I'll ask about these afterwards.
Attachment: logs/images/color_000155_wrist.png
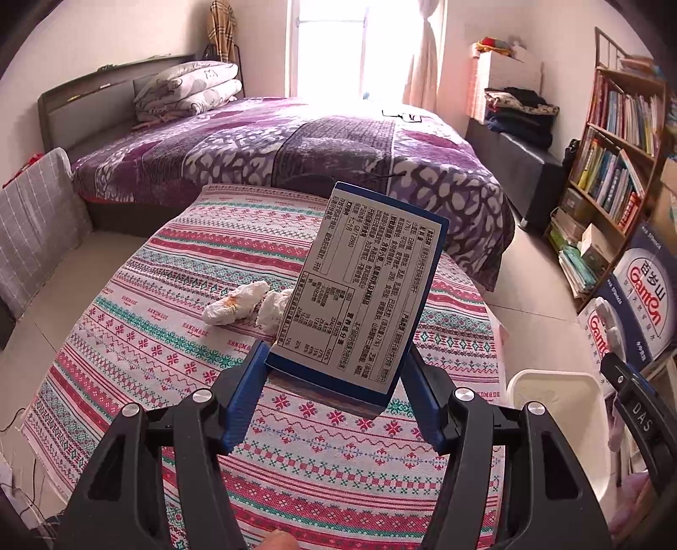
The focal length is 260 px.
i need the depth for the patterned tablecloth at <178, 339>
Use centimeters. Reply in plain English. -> Depth: 27.5 centimetres.
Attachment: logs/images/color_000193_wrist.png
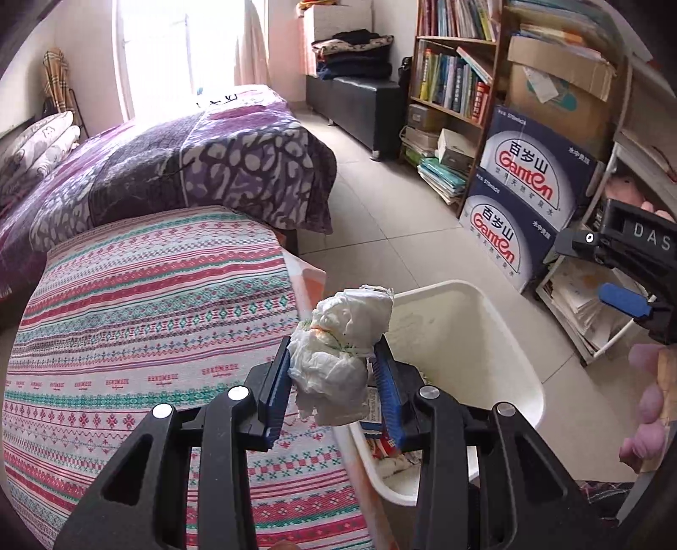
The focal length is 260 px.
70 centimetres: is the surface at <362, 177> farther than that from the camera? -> yes
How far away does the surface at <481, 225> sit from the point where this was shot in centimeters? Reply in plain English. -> Close to 75.6 centimetres.
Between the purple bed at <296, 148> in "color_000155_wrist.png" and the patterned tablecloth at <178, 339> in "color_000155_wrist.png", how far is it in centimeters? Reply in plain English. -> That's roughly 47.0 centimetres.
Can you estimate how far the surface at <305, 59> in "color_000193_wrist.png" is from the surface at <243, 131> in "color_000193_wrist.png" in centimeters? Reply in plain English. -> 185.7 centimetres or so.
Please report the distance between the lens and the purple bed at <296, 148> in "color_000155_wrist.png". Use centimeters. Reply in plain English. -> 54.0 centimetres, roughly.
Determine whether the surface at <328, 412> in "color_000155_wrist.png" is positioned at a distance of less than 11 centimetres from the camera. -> no
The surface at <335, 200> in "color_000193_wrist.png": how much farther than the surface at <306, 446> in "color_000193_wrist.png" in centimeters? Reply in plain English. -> 74.3 centimetres behind.
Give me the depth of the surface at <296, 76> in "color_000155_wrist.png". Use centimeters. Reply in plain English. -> I'd estimate 198.4 centimetres.
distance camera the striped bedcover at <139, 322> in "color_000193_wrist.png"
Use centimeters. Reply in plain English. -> I'd estimate 26.3 centimetres.
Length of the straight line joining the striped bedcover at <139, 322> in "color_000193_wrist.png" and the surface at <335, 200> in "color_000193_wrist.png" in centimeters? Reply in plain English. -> Approximately 79.8 centimetres.
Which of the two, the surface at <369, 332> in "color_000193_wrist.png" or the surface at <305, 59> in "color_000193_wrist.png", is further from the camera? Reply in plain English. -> The surface at <305, 59> in "color_000193_wrist.png" sits farther back.
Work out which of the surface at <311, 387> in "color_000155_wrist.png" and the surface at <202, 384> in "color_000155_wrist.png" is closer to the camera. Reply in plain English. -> The surface at <311, 387> in "color_000155_wrist.png" is closer to the camera.
